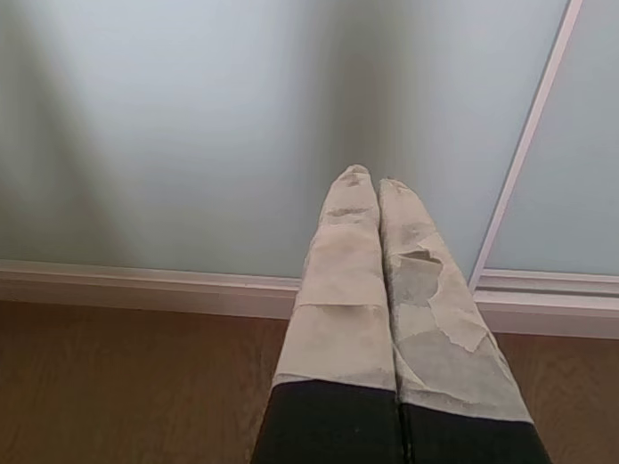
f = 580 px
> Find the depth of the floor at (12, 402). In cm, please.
~77.2 centimeters.
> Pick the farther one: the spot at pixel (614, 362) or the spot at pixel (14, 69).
The spot at pixel (614, 362).
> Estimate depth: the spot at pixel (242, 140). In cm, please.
~63.1 centimeters.
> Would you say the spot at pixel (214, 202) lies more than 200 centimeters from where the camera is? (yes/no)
No.
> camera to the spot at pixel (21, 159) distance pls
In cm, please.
~67.7 centimeters.
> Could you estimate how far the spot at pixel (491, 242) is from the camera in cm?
~72.0 centimeters.
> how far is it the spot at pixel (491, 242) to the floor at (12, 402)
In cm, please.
~66.3 centimeters.
